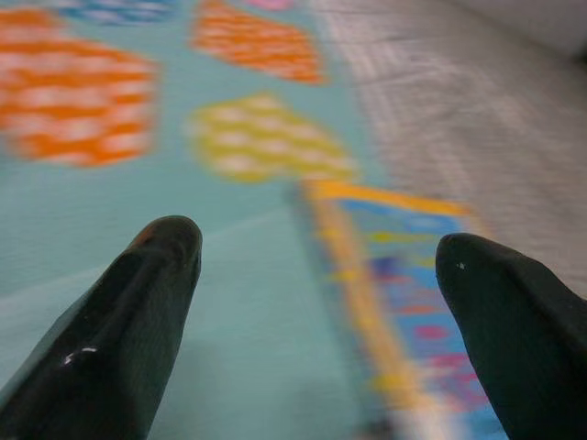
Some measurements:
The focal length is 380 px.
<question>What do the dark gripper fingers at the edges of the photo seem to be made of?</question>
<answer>Smooth plastic or rubber</answer>
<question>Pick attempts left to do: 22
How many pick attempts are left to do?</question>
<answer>There are 22 pick attempts left to do.</answer>
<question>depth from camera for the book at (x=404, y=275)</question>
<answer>228 millimeters.</answer>
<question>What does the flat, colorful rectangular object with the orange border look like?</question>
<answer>Book</answer>
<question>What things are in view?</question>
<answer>There are two dark gripper fingers, a colorful book, and a teal cloth with orange and yellow patterned patches, next to a grey surface.</answer>
